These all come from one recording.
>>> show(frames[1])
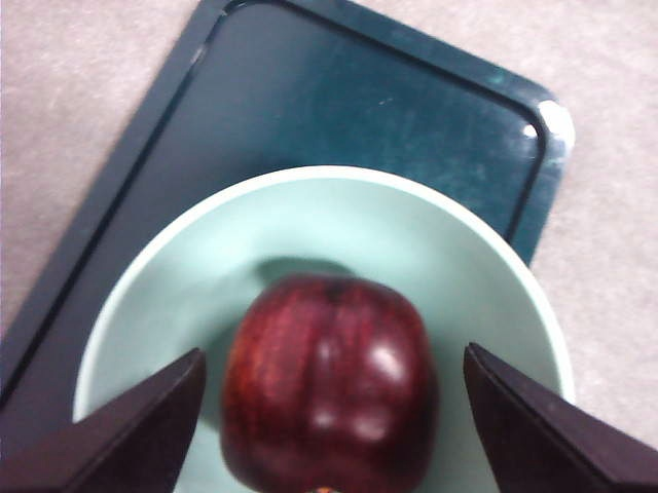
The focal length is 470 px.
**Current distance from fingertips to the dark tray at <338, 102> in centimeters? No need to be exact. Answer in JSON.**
{"estimate_cm": 12}

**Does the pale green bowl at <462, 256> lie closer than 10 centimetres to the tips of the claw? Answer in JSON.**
{"estimate": true}

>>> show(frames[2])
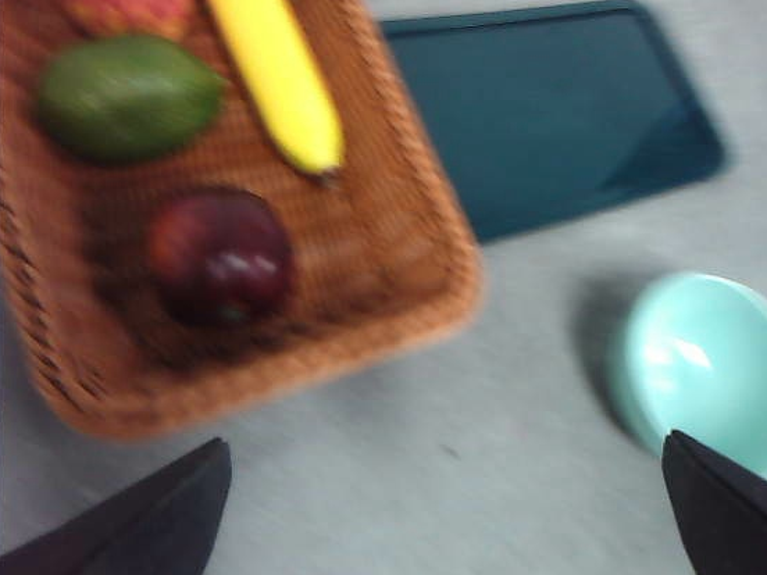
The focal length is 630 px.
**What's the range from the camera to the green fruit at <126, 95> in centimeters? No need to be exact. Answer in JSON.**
{"estimate_cm": 29}

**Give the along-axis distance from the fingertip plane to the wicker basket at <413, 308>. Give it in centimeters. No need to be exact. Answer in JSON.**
{"estimate_cm": 18}

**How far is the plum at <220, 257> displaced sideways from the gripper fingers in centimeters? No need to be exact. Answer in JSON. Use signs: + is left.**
{"left_cm": 10}

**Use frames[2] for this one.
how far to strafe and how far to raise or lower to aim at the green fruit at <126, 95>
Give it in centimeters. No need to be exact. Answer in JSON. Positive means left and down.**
{"left_cm": 15, "down_cm": -6}

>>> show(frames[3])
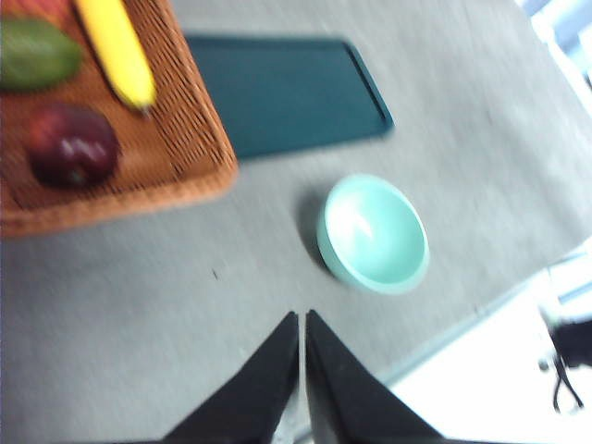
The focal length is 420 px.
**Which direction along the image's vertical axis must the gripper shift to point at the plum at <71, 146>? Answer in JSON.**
{"estimate": "up"}

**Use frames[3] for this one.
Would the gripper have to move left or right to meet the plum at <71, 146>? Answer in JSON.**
{"estimate": "left"}

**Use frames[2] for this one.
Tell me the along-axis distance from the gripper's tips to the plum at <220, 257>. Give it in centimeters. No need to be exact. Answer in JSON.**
{"estimate_cm": 16}

